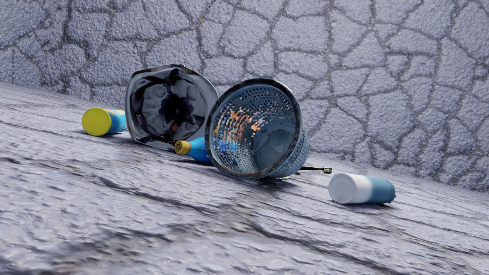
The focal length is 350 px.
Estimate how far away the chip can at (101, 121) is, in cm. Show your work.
Edge pixels: (81, 123), (125, 117)
Real size parallel to the image plane ≈ 12.3 cm
Size in the image = √((125 - 81)² + (123 - 117)²) = 44 px
Distance from the camera = focal length × real size / size in the image = 350 × 12.3 / 44 = 97.8 cm
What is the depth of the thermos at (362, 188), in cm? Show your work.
Edge pixels: (328, 188), (394, 188)
Real size parallel to the image plane ≈ 15.1 cm
Size in the image = 394 - 328 = 66 px
Distance from the camera = focal length × real size / size in the image = 350 × 15.1 / 66 = 80.1 cm
